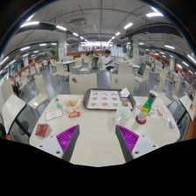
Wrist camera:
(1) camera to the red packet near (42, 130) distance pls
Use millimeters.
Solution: It's 334 millimeters away.
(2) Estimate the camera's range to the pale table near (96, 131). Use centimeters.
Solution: I'd say 41 centimeters.
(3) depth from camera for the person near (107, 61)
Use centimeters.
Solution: It's about 246 centimeters away.
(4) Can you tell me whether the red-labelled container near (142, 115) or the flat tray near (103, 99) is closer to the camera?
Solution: It's the red-labelled container.
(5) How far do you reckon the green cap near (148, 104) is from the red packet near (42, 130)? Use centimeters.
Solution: Best guess: 67 centimeters.
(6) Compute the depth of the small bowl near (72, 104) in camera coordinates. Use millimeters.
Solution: I'd say 539 millimeters.
